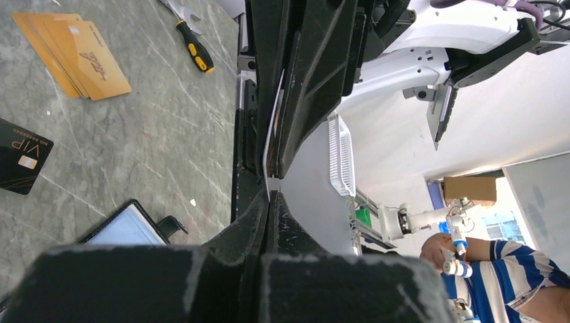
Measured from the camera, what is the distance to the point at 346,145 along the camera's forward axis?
937mm

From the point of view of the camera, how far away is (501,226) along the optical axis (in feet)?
7.21

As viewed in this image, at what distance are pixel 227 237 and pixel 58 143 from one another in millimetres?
268

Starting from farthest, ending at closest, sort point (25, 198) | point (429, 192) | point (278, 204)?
1. point (429, 192)
2. point (25, 198)
3. point (278, 204)

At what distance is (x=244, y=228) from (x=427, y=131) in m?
1.81

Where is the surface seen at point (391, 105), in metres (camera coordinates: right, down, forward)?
(0.527, -0.281, 1.422)

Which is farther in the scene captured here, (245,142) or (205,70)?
(245,142)

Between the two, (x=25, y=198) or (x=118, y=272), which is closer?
(x=118, y=272)

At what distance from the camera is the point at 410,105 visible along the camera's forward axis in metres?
1.43

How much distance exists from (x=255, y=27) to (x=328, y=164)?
746mm

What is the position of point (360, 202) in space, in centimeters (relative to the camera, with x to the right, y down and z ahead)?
(26.1, 13.3, 99.1)

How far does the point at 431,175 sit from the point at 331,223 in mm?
1905

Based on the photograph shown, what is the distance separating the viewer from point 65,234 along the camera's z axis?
0.25m

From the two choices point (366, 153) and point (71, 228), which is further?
point (366, 153)

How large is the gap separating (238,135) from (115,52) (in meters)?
0.22

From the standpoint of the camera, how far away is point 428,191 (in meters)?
2.38

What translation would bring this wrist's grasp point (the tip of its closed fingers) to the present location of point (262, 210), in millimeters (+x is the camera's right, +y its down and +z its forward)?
(-2, 0, -40)

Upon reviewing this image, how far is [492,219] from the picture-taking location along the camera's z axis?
2.23 meters

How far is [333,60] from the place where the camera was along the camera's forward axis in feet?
0.47

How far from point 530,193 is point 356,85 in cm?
248.5

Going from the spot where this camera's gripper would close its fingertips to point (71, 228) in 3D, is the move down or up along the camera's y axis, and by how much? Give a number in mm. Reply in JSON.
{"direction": "down", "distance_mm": 41}

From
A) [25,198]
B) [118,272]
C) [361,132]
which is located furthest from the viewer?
[361,132]

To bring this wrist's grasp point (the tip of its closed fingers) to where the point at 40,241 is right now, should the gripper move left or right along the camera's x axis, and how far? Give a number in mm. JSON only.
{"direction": "left", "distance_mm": 194}

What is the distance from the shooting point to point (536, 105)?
1510mm

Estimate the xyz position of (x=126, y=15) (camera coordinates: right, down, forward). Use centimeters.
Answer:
(-20.7, -19.3, 37.5)

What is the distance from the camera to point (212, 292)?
1.63 inches

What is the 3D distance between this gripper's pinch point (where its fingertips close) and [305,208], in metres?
0.52
